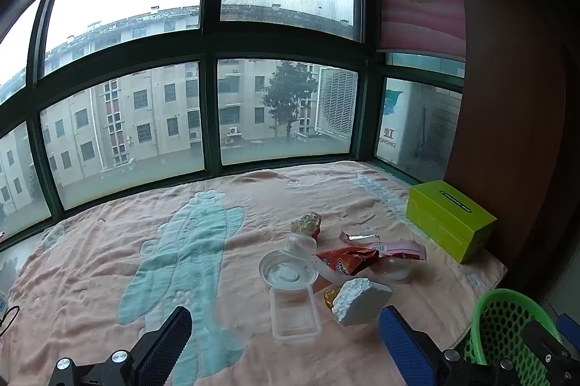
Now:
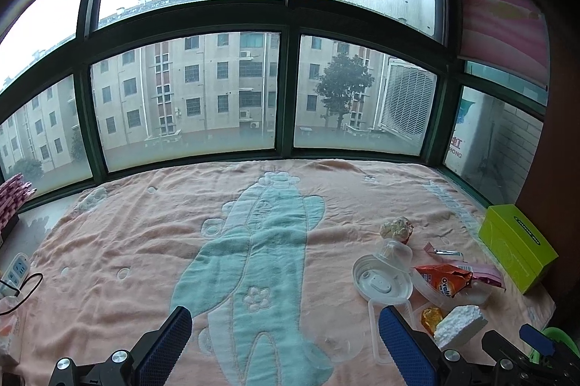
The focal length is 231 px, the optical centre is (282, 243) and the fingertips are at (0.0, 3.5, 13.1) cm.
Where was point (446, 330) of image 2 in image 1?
[341, 305]
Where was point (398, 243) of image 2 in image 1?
[304, 236]
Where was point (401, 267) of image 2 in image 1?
[305, 257]
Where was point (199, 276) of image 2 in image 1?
[138, 288]
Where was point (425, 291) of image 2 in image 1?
[327, 274]
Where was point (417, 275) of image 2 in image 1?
[319, 261]
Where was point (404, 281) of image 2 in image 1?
[312, 268]
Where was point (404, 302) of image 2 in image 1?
[306, 287]
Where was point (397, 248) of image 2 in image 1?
[302, 240]
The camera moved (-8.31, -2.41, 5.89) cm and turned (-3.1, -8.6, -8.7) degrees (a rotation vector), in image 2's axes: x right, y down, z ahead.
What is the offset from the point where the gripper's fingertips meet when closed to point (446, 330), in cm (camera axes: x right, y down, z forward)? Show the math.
In image 1: (341, 305)
Lens distortion: too large to triangulate
Depth by eye ≈ 19.2 cm
Right of the camera ≈ 17.9 cm
Down from the camera ≈ 9.5 cm
From the fingertips = (right, down, depth) − fingertips = (17.9, 9.5, 19.2) − (0.0, 3.5, 13.1) = (17.9, 6.0, 6.1) cm
Would the fingertips close on that exact spot? no
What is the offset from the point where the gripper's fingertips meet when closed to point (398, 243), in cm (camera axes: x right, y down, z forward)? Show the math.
In image 1: (304, 236)
Lens distortion: too large to triangulate
Depth by eye ≈ 31.3 cm
Right of the camera ≈ 17.2 cm
Down from the camera ≈ -0.1 cm
From the fingertips = (right, down, depth) − fingertips = (17.2, -0.1, 31.3) − (0.0, 3.5, 13.1) = (17.2, -3.6, 18.2) cm
Would the fingertips close on that exact spot? no
